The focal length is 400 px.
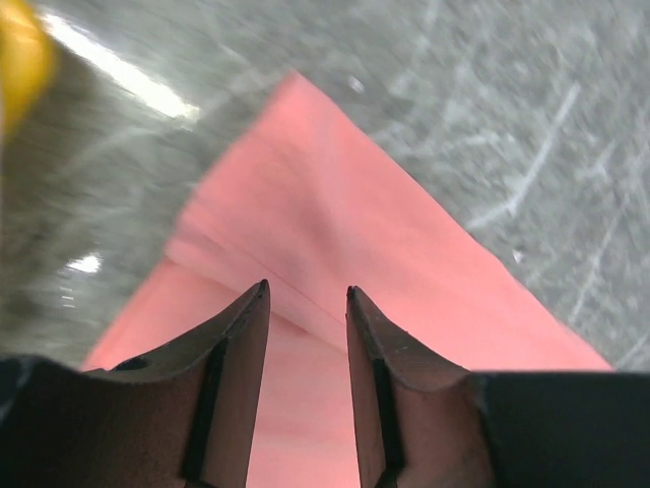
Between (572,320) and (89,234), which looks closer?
(89,234)

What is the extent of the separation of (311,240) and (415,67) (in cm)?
11.8

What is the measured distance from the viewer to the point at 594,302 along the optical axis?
34.2 cm

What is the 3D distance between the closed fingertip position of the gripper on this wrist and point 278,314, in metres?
0.092

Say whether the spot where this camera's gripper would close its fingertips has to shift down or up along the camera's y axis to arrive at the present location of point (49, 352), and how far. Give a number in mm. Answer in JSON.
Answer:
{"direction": "down", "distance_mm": 35}

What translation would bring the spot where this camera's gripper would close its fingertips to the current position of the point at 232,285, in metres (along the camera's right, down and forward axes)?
(-0.045, 0.004, 0.072)

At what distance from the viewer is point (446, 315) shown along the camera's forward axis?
283 millimetres

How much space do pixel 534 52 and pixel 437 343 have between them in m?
0.207

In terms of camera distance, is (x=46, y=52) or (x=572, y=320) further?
(x=572, y=320)

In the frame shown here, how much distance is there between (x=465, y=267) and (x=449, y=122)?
10.0 cm

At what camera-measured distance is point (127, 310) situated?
0.672 ft

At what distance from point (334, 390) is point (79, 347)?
153 mm

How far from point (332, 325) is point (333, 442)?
3.51 inches

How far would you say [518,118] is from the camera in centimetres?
26.6

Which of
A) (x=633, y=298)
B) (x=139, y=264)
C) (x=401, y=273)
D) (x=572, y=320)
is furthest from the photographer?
(x=633, y=298)

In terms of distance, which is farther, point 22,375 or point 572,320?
point 572,320

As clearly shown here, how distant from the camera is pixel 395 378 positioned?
2.58 inches

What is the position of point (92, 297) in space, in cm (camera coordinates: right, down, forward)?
(-11.5, 2.5, 19.7)

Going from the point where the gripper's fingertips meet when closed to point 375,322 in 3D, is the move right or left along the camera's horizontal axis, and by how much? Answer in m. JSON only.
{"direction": "right", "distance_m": 0.019}

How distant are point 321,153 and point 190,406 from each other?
178mm

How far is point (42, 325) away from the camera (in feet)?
0.631

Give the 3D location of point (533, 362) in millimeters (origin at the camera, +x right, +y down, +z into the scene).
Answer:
(174, 96, 326)

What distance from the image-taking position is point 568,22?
0.263 m

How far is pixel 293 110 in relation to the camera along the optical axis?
0.211 m

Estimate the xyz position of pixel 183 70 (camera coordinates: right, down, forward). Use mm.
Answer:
(-67, -84, 189)

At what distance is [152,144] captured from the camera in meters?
0.191

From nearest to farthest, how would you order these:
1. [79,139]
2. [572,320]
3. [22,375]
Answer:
1. [22,375]
2. [79,139]
3. [572,320]
